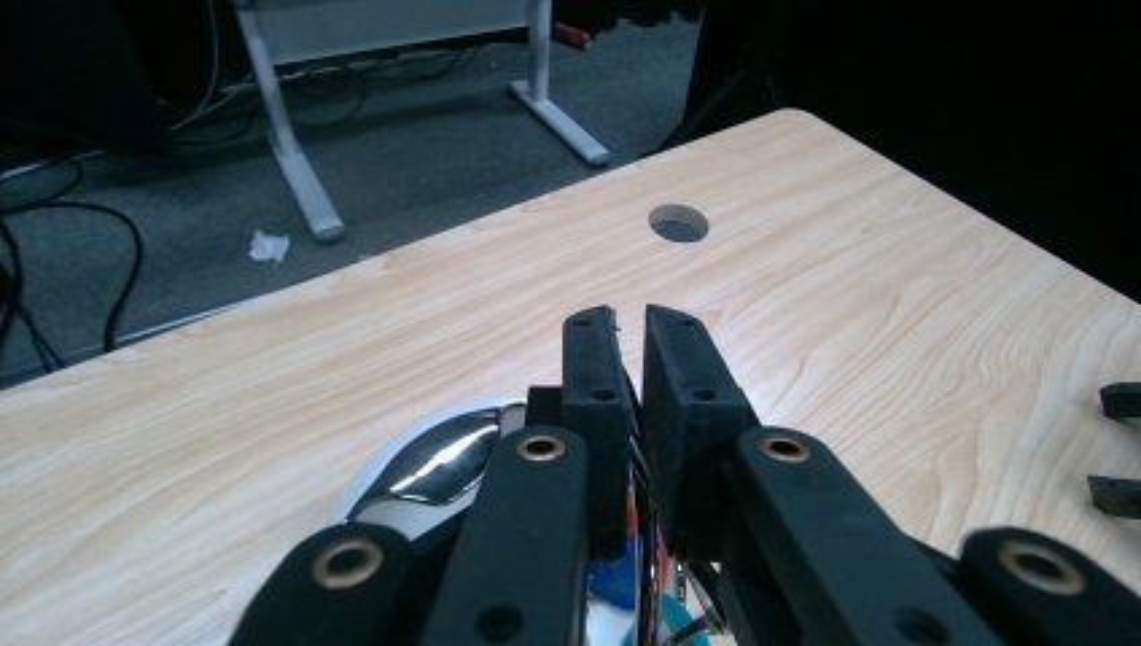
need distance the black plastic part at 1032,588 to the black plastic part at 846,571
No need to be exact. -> 0.02 m
